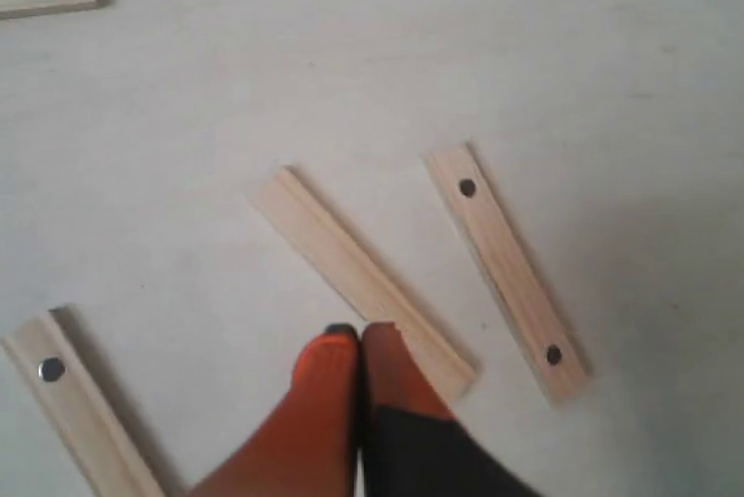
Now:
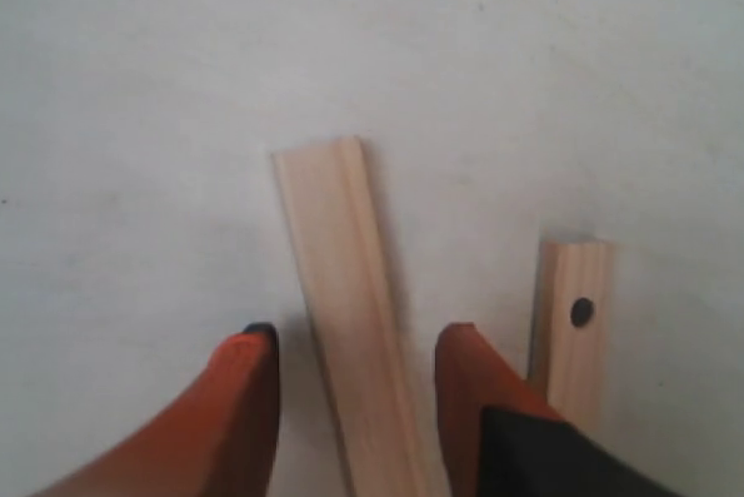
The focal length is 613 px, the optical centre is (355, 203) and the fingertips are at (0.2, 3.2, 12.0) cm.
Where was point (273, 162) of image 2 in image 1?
[252, 203]
